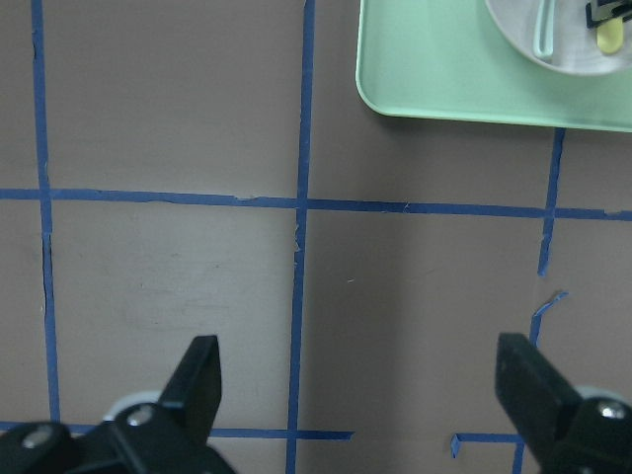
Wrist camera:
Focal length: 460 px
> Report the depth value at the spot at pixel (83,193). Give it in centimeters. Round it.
Close to 43 centimetres.
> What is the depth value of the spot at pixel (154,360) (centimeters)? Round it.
Looks like 46 centimetres.
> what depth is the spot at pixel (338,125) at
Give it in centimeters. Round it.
The camera is 43 centimetres from the spot at pixel (338,125).
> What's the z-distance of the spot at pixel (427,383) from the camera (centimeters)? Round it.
Looks like 47 centimetres.
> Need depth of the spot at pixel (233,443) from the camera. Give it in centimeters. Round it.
Roughly 48 centimetres from the viewpoint.
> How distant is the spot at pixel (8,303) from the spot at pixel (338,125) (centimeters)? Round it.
Approximately 36 centimetres.
